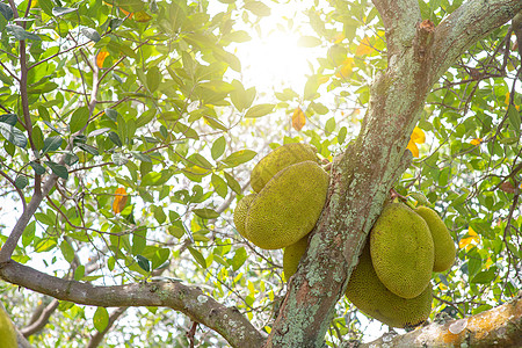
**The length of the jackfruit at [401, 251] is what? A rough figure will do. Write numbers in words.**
Thirty-four centimetres

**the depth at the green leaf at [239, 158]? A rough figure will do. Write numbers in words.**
Two hundred ninety-one centimetres

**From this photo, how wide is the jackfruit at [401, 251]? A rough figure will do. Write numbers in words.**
Twenty-two centimetres

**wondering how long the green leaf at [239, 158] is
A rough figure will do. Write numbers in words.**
Fourteen centimetres

